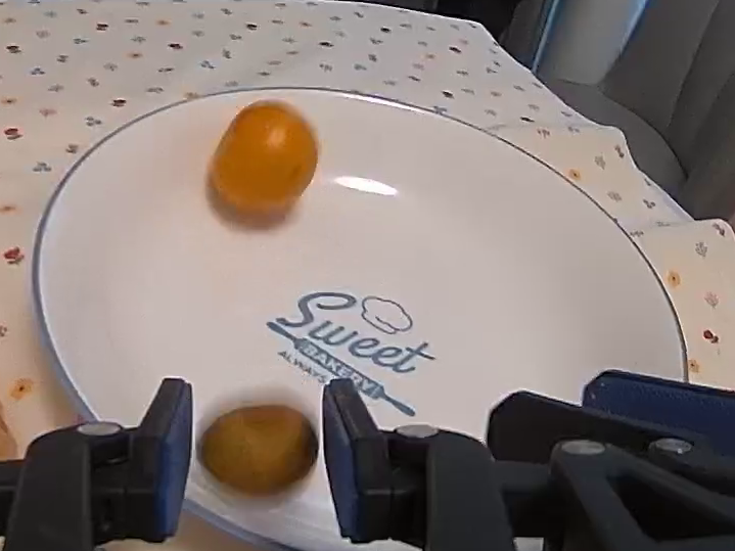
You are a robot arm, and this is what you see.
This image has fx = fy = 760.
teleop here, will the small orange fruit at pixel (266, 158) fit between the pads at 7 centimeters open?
yes
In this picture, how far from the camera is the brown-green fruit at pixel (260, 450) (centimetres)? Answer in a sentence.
It's about 13.3 centimeters away.
